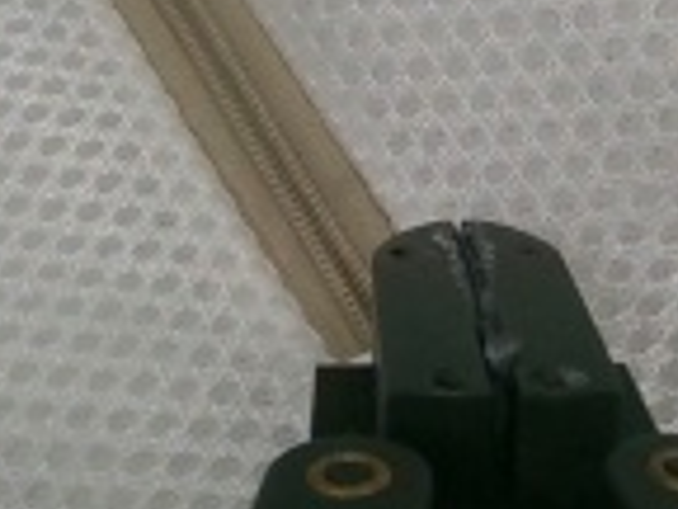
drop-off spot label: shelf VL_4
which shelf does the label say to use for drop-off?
the label says shelf VL_4.
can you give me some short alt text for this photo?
dark gripper jaws beside a tan zipper-like strip on white mesh fabric.
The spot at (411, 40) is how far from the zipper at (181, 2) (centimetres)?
around 3.5 centimetres
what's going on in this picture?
a dark gripper with its jaws closed is over white mesh fabric, next to a tan strip that looks like a zipper.
